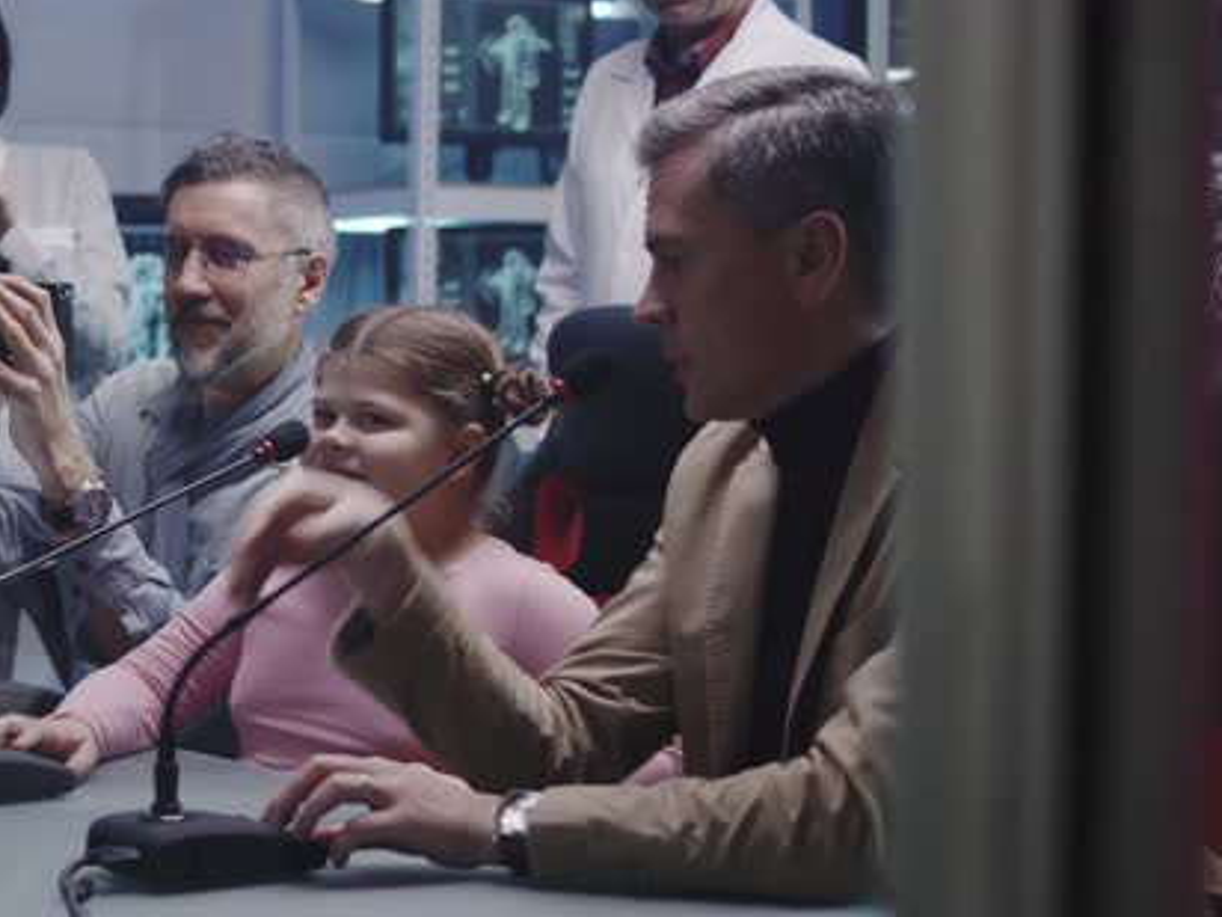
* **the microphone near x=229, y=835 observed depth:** 2.6 meters
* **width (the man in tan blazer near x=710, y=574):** 0.5 meters
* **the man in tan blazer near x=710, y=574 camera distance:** 2.7 meters
